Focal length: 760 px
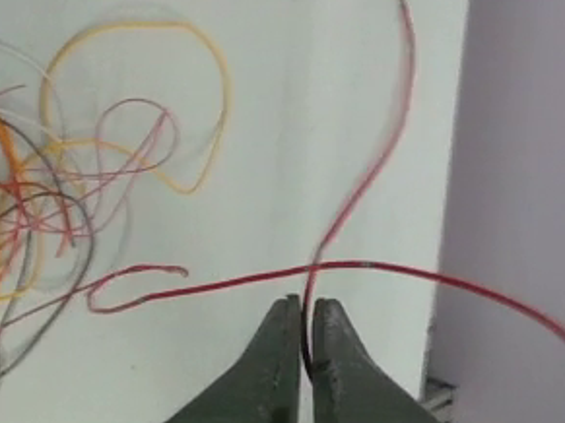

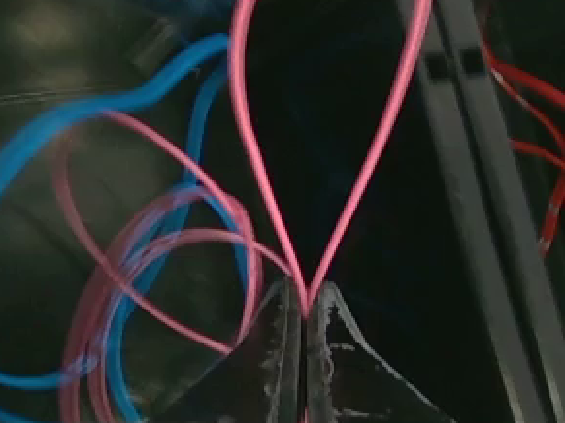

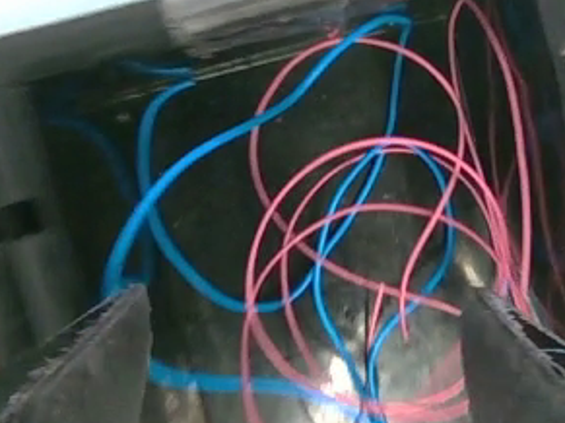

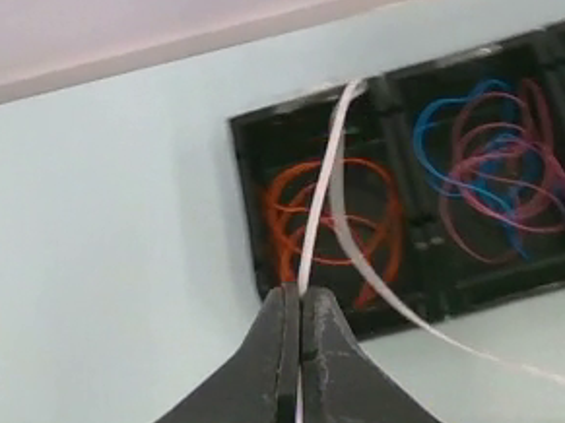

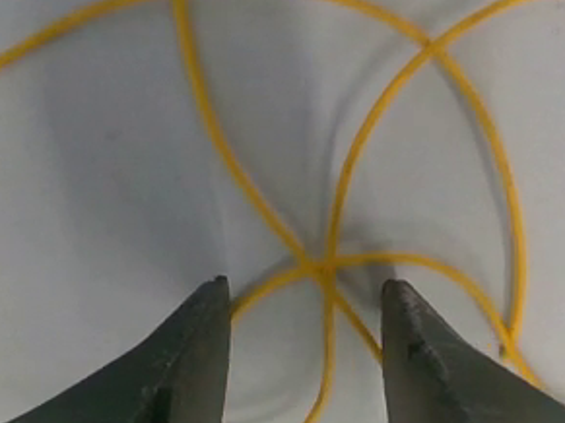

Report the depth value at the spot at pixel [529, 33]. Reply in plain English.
The spot at pixel [529, 33] is at a depth of 13.4 cm.
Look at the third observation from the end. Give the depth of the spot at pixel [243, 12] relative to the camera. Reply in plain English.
The spot at pixel [243, 12] lies at roughly 14.2 cm from the camera.
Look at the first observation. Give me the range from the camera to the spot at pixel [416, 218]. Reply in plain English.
As far as I can tell, the spot at pixel [416, 218] is 80.0 cm from the camera.
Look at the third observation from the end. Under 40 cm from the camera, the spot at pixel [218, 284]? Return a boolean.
true
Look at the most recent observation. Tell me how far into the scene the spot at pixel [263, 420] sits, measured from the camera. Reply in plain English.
The z-distance from the camera to the spot at pixel [263, 420] is 16.5 cm.
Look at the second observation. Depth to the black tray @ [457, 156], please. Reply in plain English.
As far as I can tell, the black tray @ [457, 156] is 16.6 cm from the camera.
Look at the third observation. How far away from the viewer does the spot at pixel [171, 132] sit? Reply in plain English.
The spot at pixel [171, 132] is at a depth of 21.5 cm.
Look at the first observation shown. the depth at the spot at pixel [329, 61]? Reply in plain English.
In camera coordinates, the spot at pixel [329, 61] has a depth of 63.1 cm.
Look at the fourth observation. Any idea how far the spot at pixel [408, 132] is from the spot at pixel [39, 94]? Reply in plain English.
Measured in 3D, the distance from the spot at pixel [408, 132] to the spot at pixel [39, 94] is 39.6 cm.
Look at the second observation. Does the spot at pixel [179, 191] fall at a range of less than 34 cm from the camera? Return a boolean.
true
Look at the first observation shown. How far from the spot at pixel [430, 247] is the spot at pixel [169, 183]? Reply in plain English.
The real-world distance between the spot at pixel [169, 183] and the spot at pixel [430, 247] is approximately 40.8 cm.
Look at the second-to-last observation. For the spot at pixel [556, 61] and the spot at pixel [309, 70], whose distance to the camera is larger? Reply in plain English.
Given the spot at pixel [556, 61] and the spot at pixel [309, 70], the farther one from the lens is the spot at pixel [309, 70].
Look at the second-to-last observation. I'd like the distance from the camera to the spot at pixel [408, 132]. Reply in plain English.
From the lens, the spot at pixel [408, 132] is about 53.7 cm away.
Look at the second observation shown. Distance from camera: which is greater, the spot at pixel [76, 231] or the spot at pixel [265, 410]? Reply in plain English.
Comparing the spot at pixel [76, 231] with the spot at pixel [265, 410], the object at greater depth is the spot at pixel [76, 231].
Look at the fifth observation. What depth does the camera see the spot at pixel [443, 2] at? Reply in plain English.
The spot at pixel [443, 2] is at a depth of 13.3 cm.
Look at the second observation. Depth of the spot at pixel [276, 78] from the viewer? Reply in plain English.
The spot at pixel [276, 78] lies at roughly 22.2 cm from the camera.
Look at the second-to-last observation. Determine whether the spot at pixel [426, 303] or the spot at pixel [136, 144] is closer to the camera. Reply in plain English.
Measured from the camera, the closer of the spot at pixel [426, 303] and the spot at pixel [136, 144] is the spot at pixel [426, 303].
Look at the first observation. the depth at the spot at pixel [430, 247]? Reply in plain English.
In camera coordinates, the spot at pixel [430, 247] has a depth of 83.6 cm.
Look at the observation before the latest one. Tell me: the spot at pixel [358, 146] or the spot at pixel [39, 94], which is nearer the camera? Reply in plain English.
When the spot at pixel [358, 146] and the spot at pixel [39, 94] are compared by distance to the camera, the closer is the spot at pixel [358, 146].
